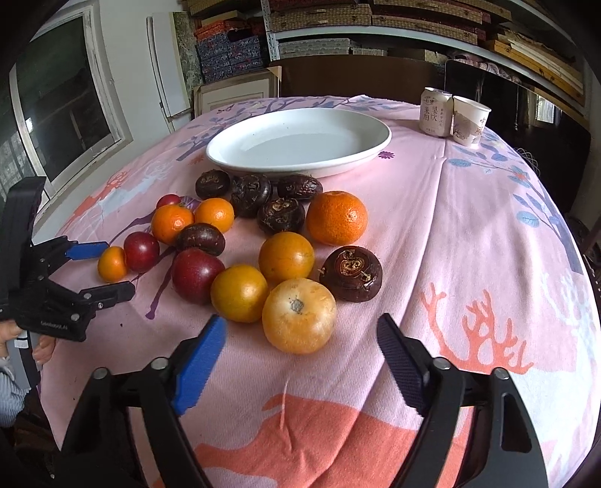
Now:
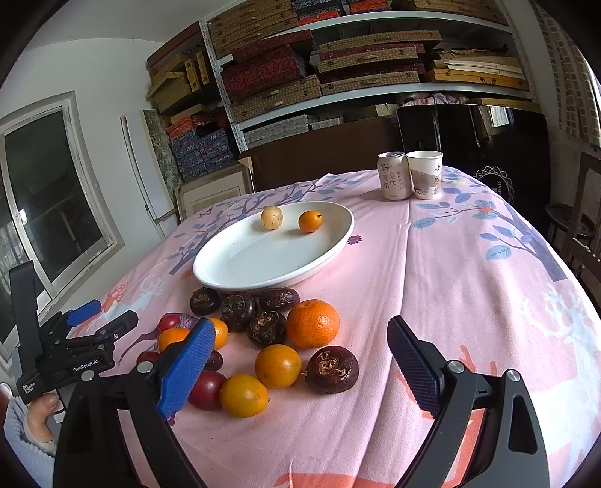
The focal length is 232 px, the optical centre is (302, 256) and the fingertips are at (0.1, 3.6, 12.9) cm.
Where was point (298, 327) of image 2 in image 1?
[324, 214]
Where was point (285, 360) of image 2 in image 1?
[298, 253]
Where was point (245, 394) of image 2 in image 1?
[242, 291]
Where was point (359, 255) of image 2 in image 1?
[390, 169]
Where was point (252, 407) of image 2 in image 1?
[248, 307]
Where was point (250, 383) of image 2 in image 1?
[251, 278]
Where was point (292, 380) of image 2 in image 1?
[305, 276]
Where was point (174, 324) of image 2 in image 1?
[174, 203]
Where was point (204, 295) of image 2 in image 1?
[213, 176]
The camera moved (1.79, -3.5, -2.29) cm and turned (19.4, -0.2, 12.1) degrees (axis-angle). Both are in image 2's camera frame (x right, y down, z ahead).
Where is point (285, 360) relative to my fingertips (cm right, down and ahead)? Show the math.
In image 1: (298, 253)
Lens distortion: too large to triangulate
Estimated depth ≈ 16.3 cm
Right of the camera ≈ -1.3 cm
Down from the camera ≈ 7.9 cm
From the fingertips = (right, down, depth) - fingertips = (-1.3, 7.9, 16.3) - (0.1, 3.6, 12.9) = (-1.4, 4.3, 3.4) cm
Would closing now pinch that exact spot? no
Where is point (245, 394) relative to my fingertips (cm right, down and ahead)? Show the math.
In image 1: (242, 291)
Lens distortion: too large to triangulate
Estimated depth ≈ 14.2 cm
Right of the camera ≈ -4.1 cm
Down from the camera ≈ 10.0 cm
From the fingertips = (right, down, depth) - fingertips = (-4.1, 10.0, 14.2) - (0.1, 3.6, 12.9) = (-4.2, 6.4, 1.3) cm
Would closing now pinch that exact spot? no
